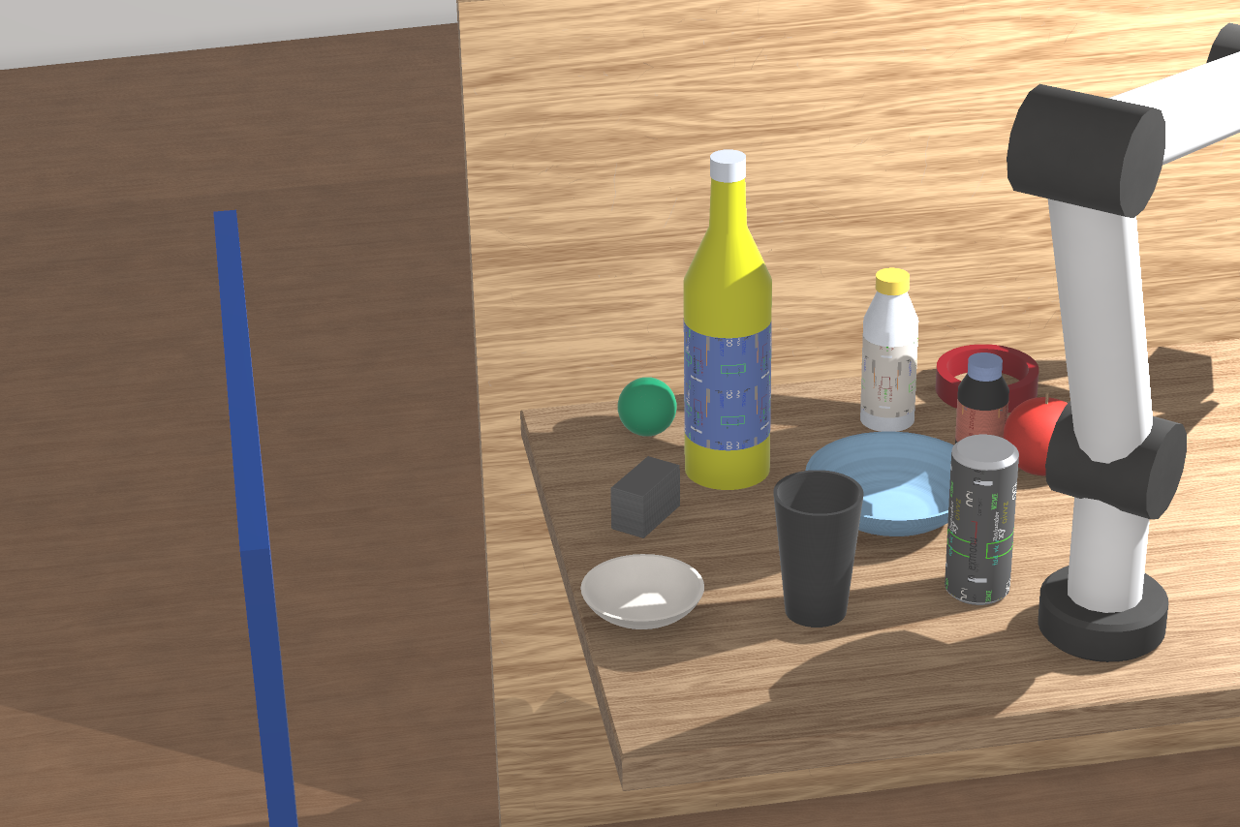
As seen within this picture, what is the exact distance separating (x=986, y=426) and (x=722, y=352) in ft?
0.842

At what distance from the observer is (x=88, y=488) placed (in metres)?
3.663

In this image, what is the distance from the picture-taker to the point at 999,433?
7.320 ft

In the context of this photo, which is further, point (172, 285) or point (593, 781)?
point (172, 285)

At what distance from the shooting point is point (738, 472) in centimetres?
220.5

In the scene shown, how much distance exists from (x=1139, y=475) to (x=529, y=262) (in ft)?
2.884

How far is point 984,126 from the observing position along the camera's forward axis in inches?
102.68

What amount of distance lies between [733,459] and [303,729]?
1.114m

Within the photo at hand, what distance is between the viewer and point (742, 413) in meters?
2.177

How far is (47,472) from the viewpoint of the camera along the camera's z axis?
370.7 cm

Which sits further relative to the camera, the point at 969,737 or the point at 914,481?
the point at 914,481

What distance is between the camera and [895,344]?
2.255 meters

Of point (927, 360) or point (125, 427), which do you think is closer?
point (927, 360)

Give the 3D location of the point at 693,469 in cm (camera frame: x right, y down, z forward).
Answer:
(6.5, 4.9, 222.1)

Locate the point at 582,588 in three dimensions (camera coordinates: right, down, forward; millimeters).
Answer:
(-30, 141, 2034)

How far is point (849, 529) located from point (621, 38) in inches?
28.21

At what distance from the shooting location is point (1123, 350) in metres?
1.816
